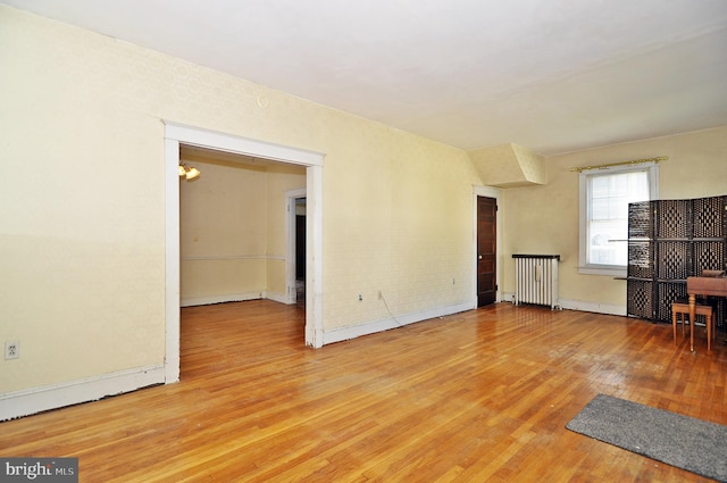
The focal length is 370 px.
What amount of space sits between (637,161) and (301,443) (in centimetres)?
648

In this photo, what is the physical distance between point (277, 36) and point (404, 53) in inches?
41.2

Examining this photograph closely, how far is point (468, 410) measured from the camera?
9.16 feet

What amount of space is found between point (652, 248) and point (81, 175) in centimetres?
699

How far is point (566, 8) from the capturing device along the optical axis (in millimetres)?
2521

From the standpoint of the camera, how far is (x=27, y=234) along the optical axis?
2.67m

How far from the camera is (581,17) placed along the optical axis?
2629 mm

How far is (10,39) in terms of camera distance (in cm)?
260

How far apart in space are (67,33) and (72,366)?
8.25ft

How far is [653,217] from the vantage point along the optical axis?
5.53m

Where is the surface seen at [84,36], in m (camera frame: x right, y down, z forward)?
(-2.15, -1.58, 2.89)

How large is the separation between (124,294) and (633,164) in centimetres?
714

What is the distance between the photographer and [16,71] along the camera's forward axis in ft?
8.62

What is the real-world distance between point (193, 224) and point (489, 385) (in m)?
5.94

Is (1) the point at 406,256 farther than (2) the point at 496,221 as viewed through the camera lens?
No

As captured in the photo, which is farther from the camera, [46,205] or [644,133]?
[644,133]

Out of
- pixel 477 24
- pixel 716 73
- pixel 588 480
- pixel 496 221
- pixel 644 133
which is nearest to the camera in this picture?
pixel 588 480

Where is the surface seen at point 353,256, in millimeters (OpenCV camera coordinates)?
(-124, 190, 4820)

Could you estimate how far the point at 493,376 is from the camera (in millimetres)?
3484

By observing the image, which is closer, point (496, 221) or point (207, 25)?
point (207, 25)

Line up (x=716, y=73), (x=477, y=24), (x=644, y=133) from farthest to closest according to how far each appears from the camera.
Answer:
(x=644, y=133) > (x=716, y=73) > (x=477, y=24)

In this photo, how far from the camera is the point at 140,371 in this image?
10.3 feet

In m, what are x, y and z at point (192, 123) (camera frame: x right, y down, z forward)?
(-1.56, -1.08, 3.43)
